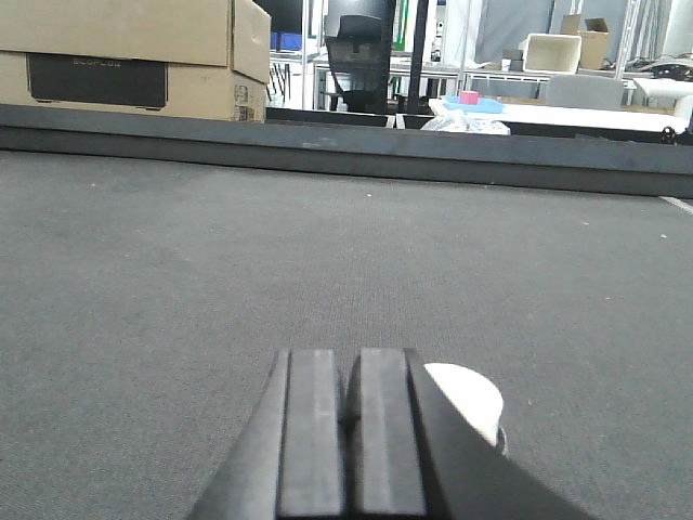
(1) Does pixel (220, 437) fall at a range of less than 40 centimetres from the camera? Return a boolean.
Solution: true
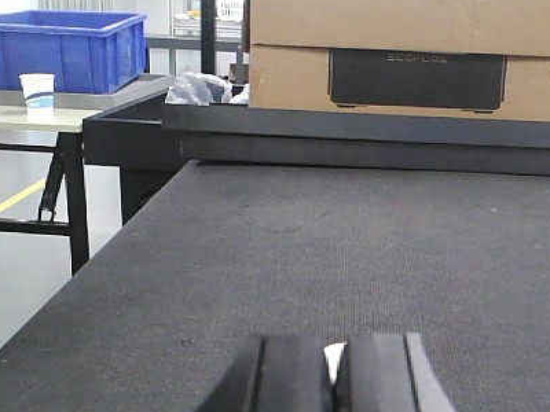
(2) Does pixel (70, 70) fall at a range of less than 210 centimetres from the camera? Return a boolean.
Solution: true
